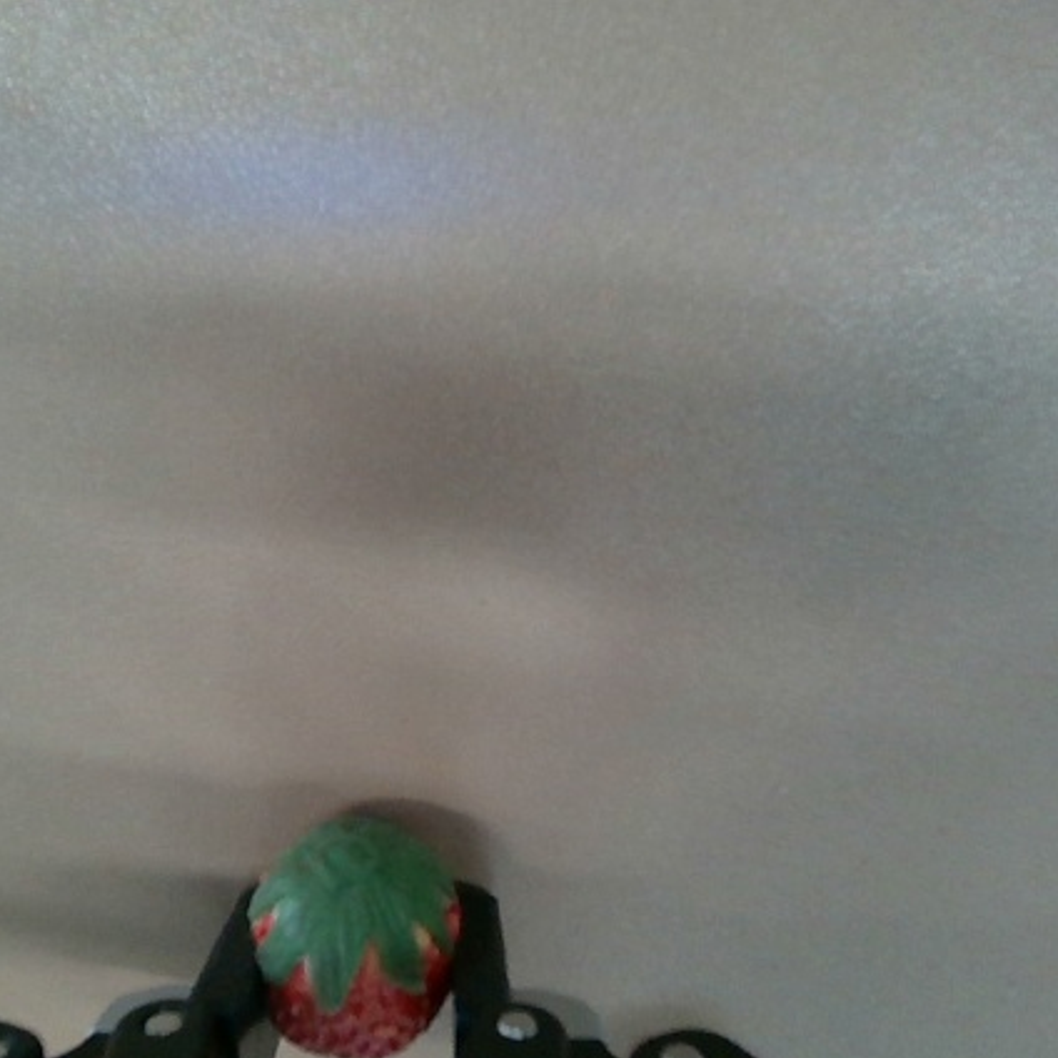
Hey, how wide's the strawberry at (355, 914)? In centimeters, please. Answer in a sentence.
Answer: The true width of the strawberry at (355, 914) is 2.8 cm.
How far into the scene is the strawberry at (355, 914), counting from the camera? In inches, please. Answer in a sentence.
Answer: In this image, the depth of the strawberry at (355, 914) is roughly 5.0 in.
